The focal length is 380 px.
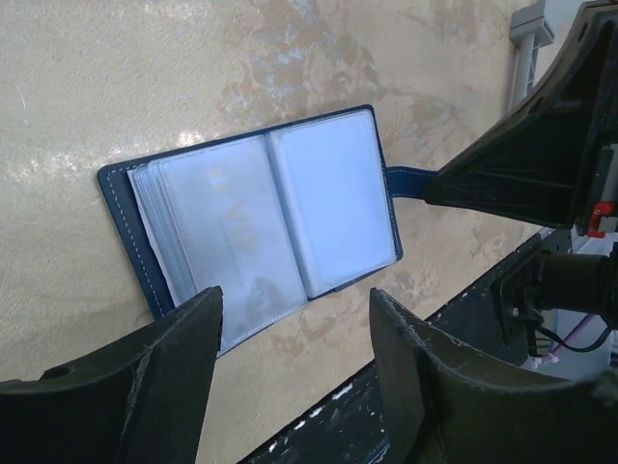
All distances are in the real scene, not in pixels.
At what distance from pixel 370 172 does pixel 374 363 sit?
13.7cm

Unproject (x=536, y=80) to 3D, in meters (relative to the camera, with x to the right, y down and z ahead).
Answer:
(0.251, -0.175, 0.422)

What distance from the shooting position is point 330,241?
22.1 centimetres

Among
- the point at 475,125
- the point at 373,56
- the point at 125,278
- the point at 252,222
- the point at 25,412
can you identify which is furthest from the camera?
the point at 475,125

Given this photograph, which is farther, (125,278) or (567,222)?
(567,222)

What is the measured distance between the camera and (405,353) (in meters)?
0.094

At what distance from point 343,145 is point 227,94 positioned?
0.069 meters

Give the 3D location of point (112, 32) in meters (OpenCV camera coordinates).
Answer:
(-0.086, -0.086, 0.159)

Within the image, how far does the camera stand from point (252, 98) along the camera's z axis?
0.661 ft

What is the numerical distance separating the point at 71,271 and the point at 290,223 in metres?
0.103

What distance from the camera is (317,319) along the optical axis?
0.235m

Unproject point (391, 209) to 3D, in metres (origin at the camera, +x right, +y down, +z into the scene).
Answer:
(0.049, -0.017, 0.242)

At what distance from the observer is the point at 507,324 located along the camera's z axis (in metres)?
0.377

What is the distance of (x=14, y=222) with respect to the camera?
141 millimetres

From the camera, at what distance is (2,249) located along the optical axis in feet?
0.454

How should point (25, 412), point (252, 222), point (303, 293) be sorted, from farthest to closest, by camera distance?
1. point (303, 293)
2. point (252, 222)
3. point (25, 412)

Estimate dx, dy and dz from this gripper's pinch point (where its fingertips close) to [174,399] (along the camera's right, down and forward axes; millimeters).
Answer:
(-28, 18, -52)

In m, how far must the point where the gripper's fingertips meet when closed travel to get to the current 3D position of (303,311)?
0.083

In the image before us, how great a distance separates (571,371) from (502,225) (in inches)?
10.94

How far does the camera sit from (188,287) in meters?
0.173

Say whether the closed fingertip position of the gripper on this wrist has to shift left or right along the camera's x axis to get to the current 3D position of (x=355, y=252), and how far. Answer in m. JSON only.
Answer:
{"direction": "right", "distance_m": 0.033}

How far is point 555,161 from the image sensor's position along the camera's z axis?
18.5cm

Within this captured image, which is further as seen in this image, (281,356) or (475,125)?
(475,125)

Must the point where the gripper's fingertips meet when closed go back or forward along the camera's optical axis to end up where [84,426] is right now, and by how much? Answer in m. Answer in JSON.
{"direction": "back", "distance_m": 0.090}

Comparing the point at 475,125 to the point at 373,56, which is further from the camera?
the point at 475,125

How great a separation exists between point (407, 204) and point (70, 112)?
219mm
